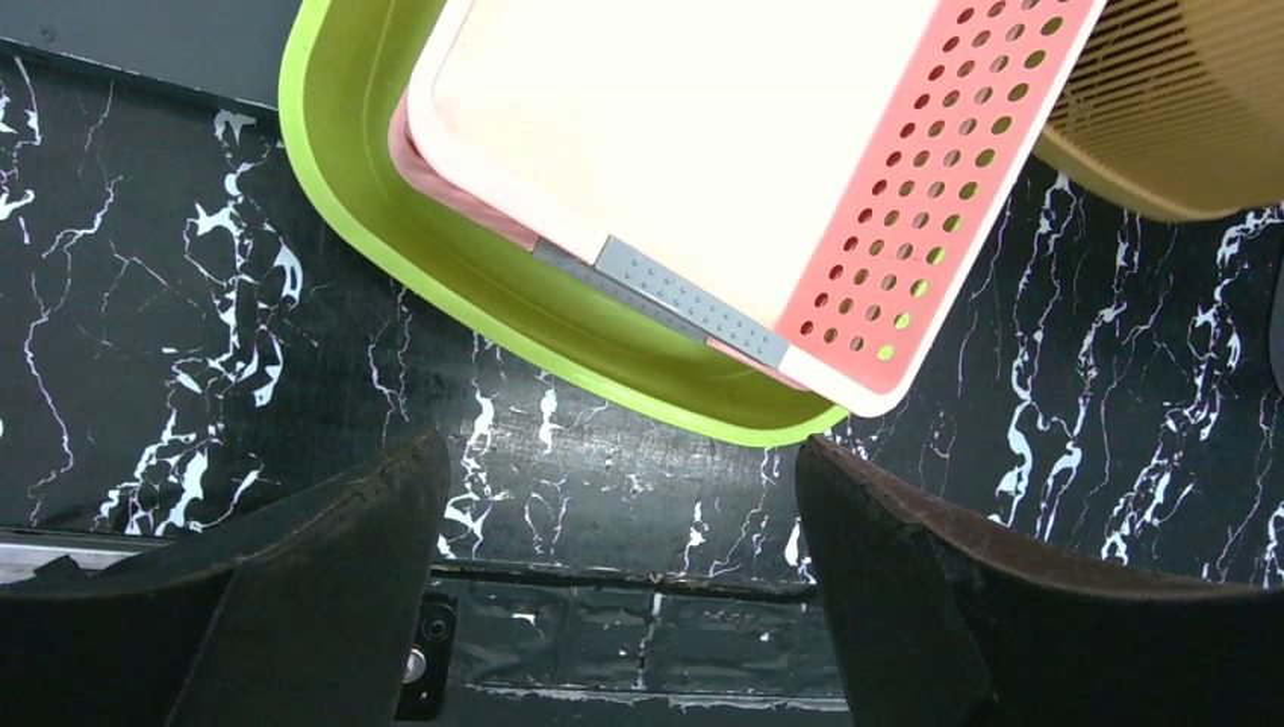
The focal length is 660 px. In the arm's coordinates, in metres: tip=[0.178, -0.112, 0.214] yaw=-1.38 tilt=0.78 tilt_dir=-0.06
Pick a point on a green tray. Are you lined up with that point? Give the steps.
Green tray: at (550, 303)
Going straight down, the gripper lands at: (550, 376)
Offset right in the image ≈ 0.008 m
Offset up in the image ≈ 0.028 m
Image right, in the arm's axes = (cos(yaw), sin(yaw)) = (cos(-1.38), sin(-1.38)) = (0.190, -0.982)
Image up, in the arm's axes = (-sin(yaw), cos(yaw)) = (0.982, 0.190)
Move = offset right × image right + offset up × image up = 0.008 × (0.190, -0.982) + 0.028 × (0.982, 0.190) = (0.029, -0.003) m
Goal = tip + move = (0.178, -0.112) + (0.029, -0.003) = (0.207, -0.115) m
Length of the move = √(0.029² + (-0.003)²) = 0.029 m
Lined up (within 0.02 m)? 0.029 ≥ 0.02, so no
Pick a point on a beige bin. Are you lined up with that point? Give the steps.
Beige bin: at (1165, 121)
Going straight down, the gripper lands at: (550, 376)
Offset right in the image ≈ 0.314 m
Offset up in the image ≈ 0.123 m
Image right, in the arm's axes = (cos(yaw), sin(yaw)) = (cos(-1.38), sin(-1.38)) = (0.190, -0.982)
Image up, in the arm's axes = (-sin(yaw), cos(yaw)) = (0.982, 0.190)
Move = offset right × image right + offset up × image up = 0.314 × (0.190, -0.982) + 0.123 × (0.982, 0.190) = (0.180, -0.285) m
Goal = tip + move = (0.178, -0.112) + (0.180, -0.285) = (0.358, -0.397) m
Length of the move = √(0.180² + (-0.285)²) = 0.337 m
Lined up (within 0.02 m)? 0.337 ≥ 0.02, so no
